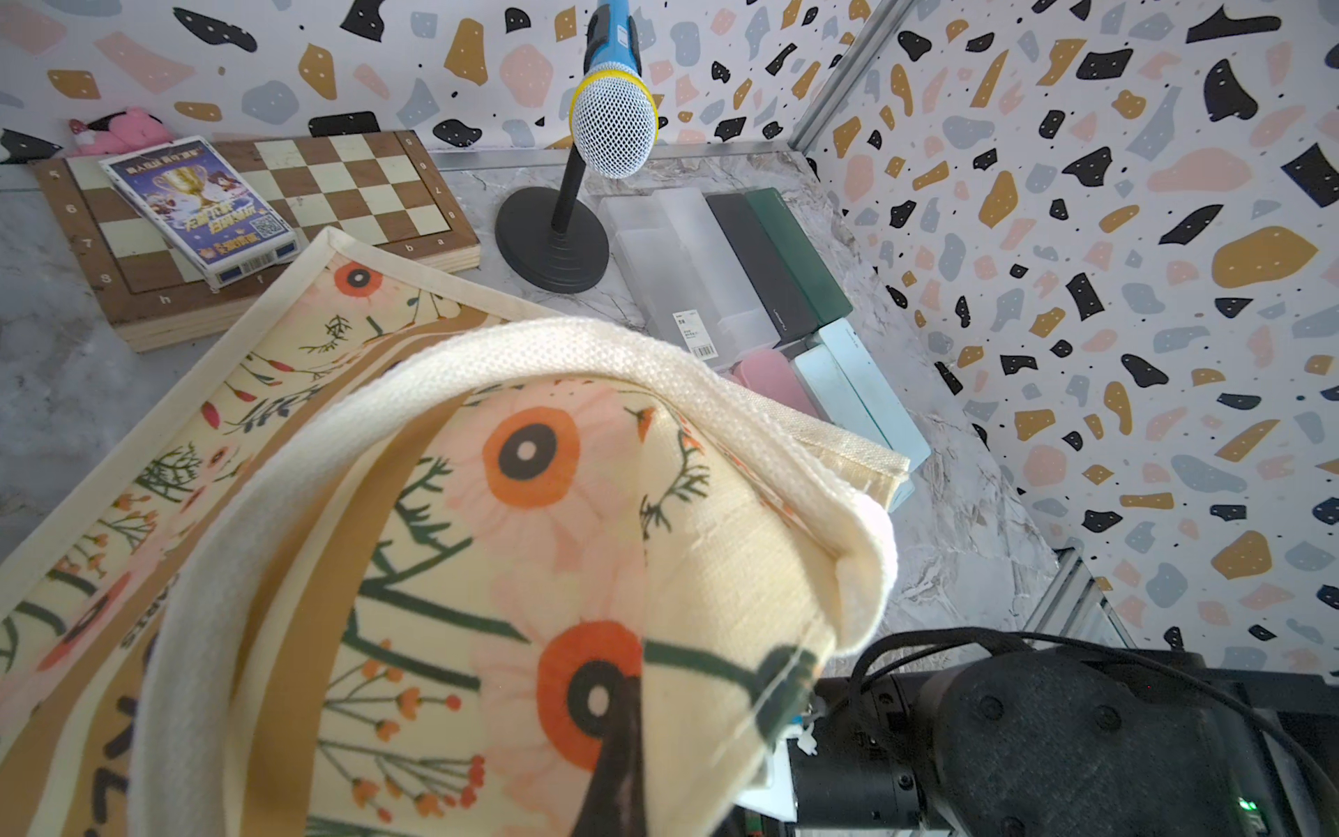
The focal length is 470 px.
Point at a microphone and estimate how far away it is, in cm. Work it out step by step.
Position in the image: (611, 117)
Edge pixels: (572, 100), (643, 82)
Size in the image = sqrt((643 - 572)^2 + (100 - 82)^2) = 73 px
True size: about 4.1 cm
Depth = focal length * true size / size in the image = 470 * 4.1 / 73 = 26.4 cm
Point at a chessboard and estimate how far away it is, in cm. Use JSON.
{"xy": [365, 184], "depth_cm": 38.0}
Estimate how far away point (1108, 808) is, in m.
0.122
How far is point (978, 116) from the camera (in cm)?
61.4
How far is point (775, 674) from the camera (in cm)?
7.8
